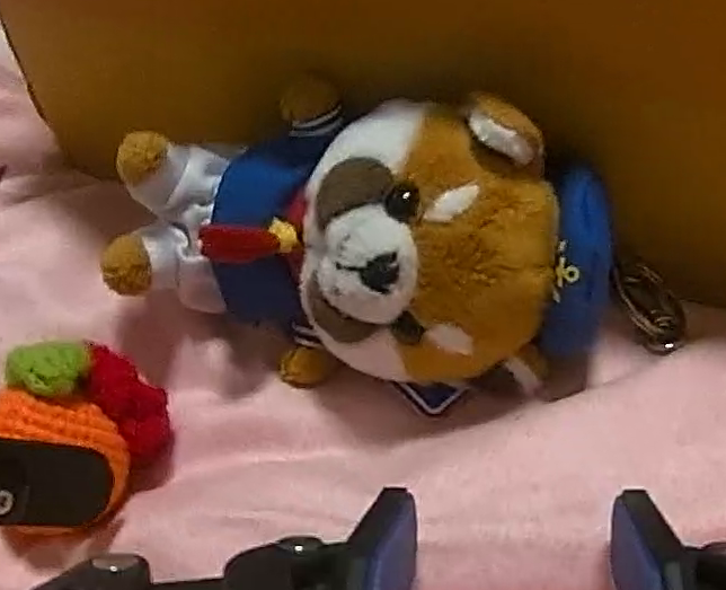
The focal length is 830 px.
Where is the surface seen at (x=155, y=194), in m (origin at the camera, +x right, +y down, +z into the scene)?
(-0.056, -0.026, 0.219)

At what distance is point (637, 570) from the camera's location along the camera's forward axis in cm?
10.2

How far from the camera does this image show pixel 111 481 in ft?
0.621

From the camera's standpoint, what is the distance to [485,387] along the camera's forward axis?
215 mm

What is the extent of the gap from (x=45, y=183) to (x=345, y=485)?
16.1cm

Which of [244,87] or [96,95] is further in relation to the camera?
[96,95]

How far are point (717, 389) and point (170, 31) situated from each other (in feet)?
0.574

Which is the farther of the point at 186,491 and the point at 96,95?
the point at 96,95

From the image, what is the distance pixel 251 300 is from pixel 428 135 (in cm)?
6.4

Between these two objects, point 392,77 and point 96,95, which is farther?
point 96,95

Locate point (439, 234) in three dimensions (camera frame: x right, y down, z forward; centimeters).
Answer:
(1.7, -1.3, 18.4)

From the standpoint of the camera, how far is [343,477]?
7.97 inches

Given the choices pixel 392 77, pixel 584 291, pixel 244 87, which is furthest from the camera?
pixel 244 87

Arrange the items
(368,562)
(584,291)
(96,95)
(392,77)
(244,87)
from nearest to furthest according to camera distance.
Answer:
1. (368,562)
2. (584,291)
3. (392,77)
4. (244,87)
5. (96,95)

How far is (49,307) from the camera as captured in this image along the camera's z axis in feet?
0.781

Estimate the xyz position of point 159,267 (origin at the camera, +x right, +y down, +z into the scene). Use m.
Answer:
(-0.054, -0.007, 0.220)

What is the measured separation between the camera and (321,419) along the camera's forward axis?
21.7 cm

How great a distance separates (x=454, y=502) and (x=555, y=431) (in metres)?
0.031

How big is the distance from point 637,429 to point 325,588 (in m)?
0.122

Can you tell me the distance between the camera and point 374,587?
0.094 meters

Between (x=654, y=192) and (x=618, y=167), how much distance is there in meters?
0.012

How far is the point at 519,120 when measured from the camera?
187 mm

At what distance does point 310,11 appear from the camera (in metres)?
0.200
